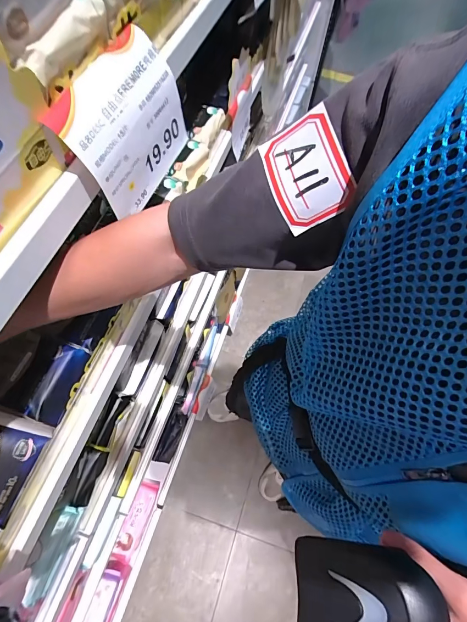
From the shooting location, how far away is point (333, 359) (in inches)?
10.73

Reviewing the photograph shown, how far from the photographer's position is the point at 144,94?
10.79 inches

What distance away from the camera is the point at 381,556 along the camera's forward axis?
233mm

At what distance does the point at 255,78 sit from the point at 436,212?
0.784 meters

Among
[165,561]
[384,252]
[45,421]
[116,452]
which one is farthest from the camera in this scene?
[165,561]

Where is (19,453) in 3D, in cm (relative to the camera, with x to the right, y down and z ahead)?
(-20.9, 13.9, 31.4)

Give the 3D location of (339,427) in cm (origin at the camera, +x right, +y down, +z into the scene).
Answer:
(11.0, 12.1, 33.0)

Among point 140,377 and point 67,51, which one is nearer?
point 67,51

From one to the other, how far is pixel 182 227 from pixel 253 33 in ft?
2.123

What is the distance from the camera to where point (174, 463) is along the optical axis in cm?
112.3

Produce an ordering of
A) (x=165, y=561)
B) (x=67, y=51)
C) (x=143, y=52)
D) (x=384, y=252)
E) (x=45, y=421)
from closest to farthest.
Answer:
(x=384, y=252)
(x=67, y=51)
(x=143, y=52)
(x=45, y=421)
(x=165, y=561)

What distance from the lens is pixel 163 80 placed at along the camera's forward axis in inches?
11.31

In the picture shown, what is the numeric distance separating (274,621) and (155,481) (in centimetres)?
63.3

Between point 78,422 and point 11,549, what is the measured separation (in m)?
0.139

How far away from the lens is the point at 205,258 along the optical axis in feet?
0.876

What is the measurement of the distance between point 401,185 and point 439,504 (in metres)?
0.241

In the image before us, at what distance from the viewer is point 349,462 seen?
323 millimetres

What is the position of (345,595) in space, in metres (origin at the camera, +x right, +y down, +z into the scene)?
(0.079, 0.200, 0.224)

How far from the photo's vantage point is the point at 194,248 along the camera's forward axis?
26.3 centimetres

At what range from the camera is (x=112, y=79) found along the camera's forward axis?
0.252 m

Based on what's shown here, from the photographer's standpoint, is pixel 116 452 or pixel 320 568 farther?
pixel 116 452

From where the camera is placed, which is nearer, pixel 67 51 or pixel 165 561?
pixel 67 51

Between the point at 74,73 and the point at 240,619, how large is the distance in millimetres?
1510
